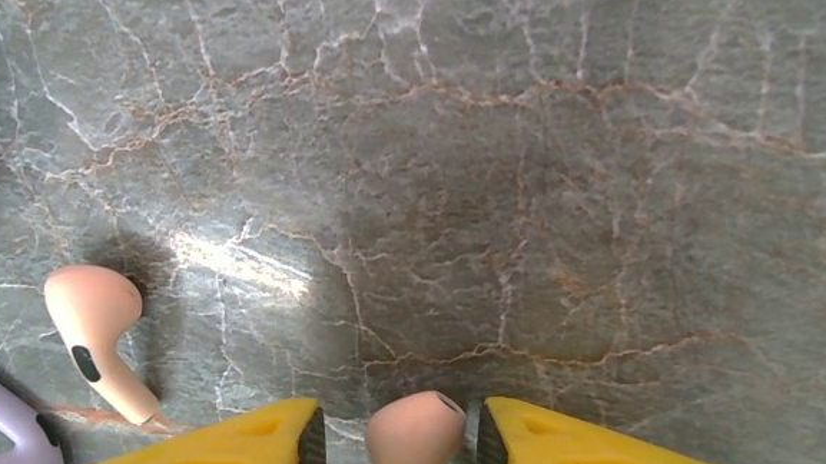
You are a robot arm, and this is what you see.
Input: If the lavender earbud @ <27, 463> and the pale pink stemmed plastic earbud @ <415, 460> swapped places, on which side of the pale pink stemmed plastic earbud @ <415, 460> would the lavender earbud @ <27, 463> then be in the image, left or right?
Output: Right
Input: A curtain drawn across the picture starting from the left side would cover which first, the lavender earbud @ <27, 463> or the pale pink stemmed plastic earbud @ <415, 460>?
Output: The lavender earbud
